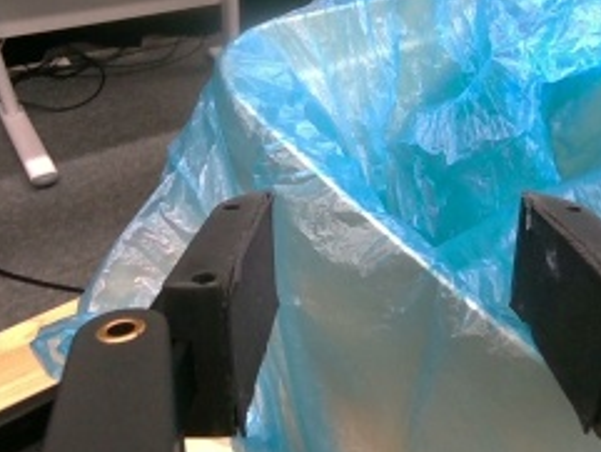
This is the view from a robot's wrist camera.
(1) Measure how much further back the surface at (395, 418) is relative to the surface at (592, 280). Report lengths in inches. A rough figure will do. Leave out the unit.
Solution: 2
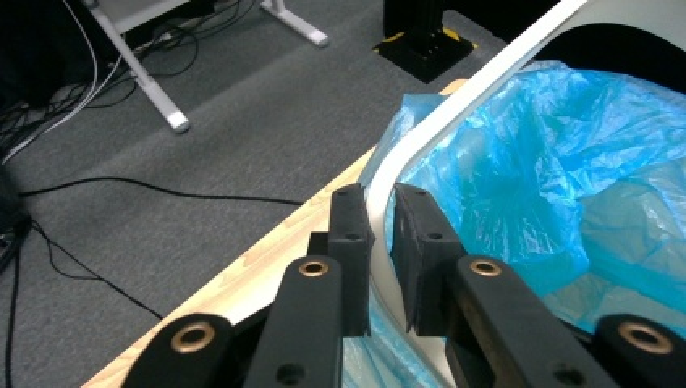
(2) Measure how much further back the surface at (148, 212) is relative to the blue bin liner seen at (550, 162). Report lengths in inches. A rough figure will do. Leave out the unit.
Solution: 42
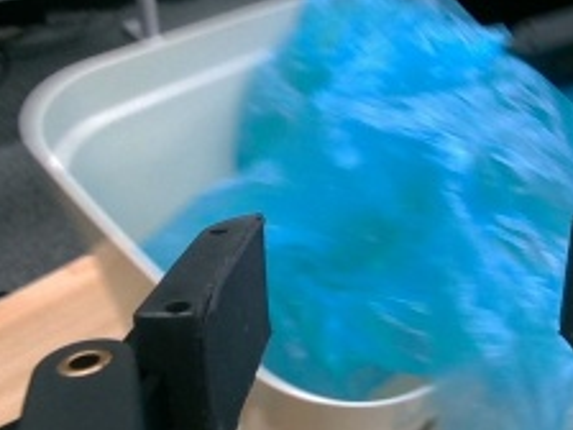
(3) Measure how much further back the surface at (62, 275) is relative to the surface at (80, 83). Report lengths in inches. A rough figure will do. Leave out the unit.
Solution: 12
